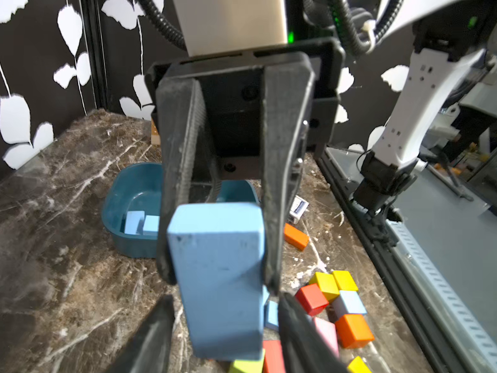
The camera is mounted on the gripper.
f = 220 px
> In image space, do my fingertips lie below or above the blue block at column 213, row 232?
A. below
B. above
A
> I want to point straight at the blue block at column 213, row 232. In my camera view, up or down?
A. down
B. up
B
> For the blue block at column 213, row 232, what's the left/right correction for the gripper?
0.003m left
